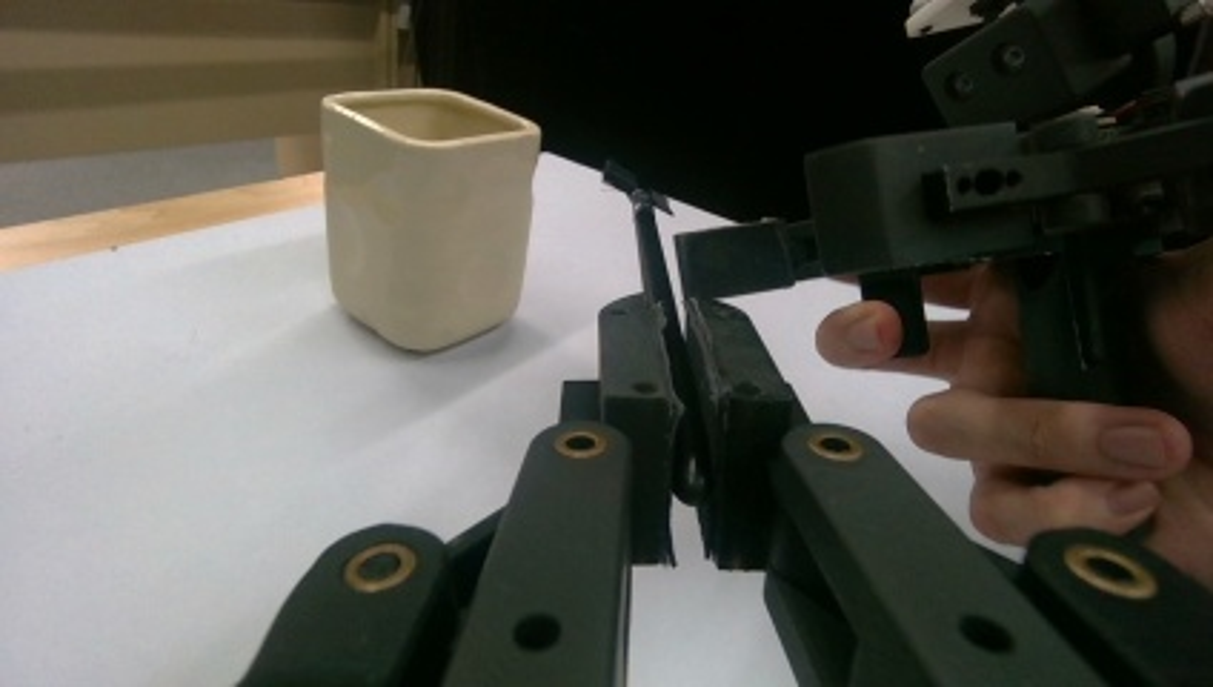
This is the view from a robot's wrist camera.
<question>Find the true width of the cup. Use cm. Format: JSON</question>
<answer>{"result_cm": 9.6}</answer>
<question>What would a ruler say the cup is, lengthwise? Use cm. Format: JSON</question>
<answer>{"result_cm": 13.7}</answer>
